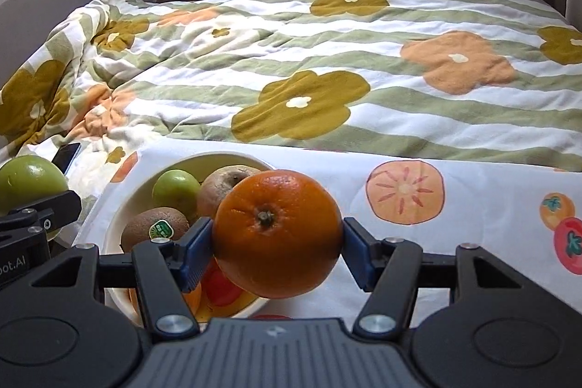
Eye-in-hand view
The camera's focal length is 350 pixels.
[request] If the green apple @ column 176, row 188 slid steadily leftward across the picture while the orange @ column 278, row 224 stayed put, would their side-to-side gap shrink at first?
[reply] no
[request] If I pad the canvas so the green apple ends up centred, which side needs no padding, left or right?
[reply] right
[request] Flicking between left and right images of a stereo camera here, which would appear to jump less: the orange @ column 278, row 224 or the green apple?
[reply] the green apple
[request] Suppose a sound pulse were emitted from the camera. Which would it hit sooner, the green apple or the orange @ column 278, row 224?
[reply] the orange
